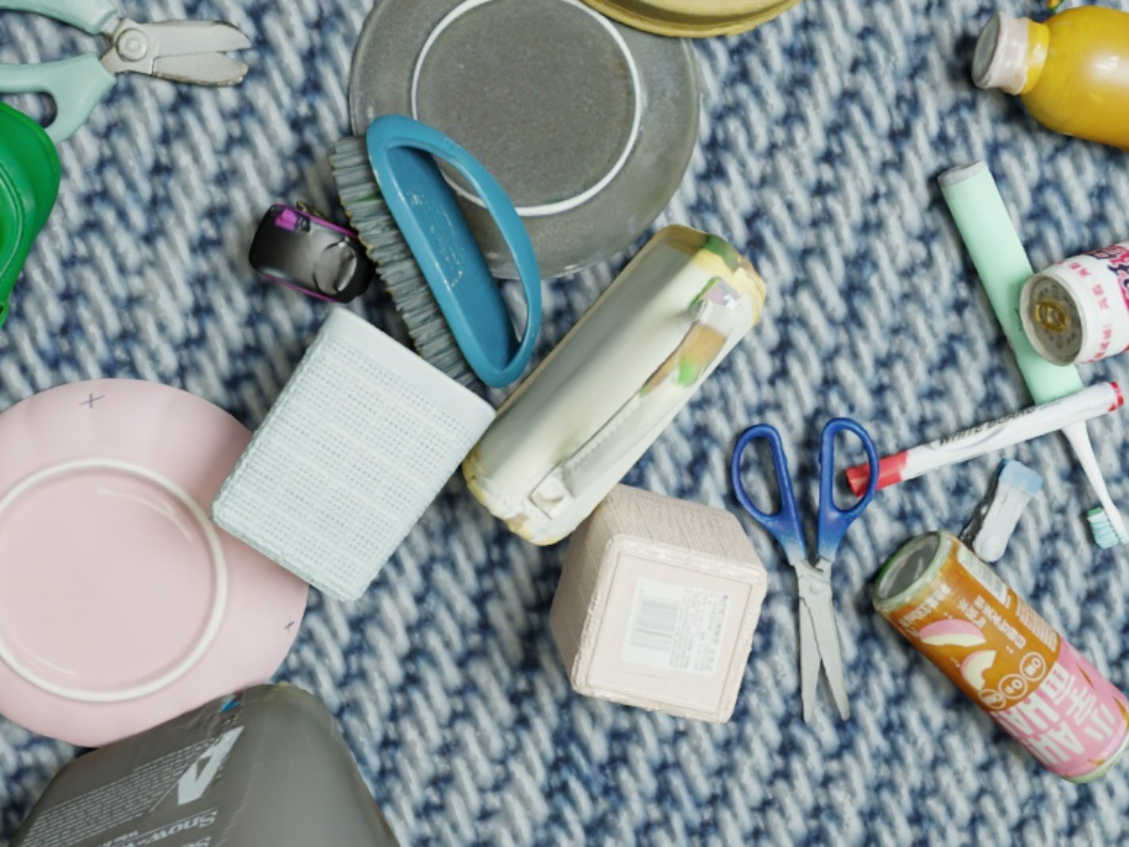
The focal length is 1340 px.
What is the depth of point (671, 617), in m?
0.616
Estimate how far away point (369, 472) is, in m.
0.591
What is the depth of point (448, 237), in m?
0.618
